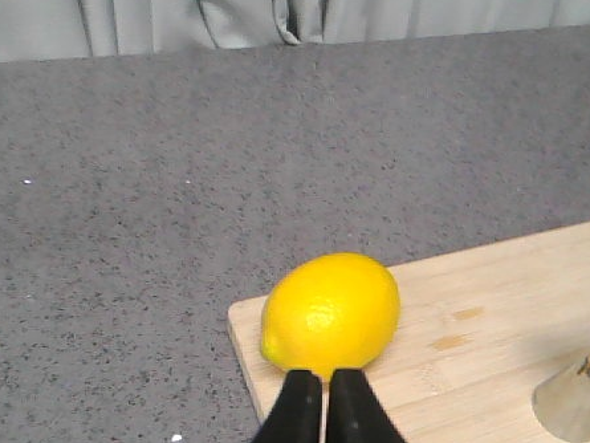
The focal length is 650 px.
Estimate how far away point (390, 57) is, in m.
0.695
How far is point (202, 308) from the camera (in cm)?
42.6
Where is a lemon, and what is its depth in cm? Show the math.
Pixel: (330, 313)
Opposite edges: (268, 297), (395, 331)
Apparent size = sqrt((395 - 268)^2 + (331 - 297)^2) = 131 px
True size ≈ 7.1 cm
Depth = focal length * true size / apparent size = 650 * 7.1 / 131 = 35.2 cm
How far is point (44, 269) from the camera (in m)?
0.434
